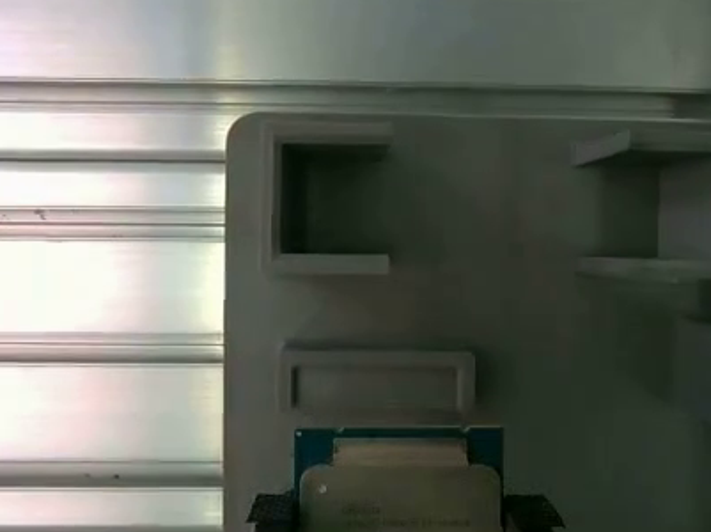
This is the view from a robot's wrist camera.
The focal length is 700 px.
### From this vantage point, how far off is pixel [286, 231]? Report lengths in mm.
Somewhere near 187mm.

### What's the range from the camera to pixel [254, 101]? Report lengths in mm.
Depth: 220mm.

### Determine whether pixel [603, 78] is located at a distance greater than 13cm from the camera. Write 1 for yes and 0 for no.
1

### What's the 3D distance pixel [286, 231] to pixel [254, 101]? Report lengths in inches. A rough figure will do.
approx 2in

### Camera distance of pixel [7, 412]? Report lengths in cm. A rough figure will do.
Pixel [7, 412] sits about 22cm away.

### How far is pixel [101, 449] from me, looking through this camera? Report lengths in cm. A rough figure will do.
Its depth is about 22cm.

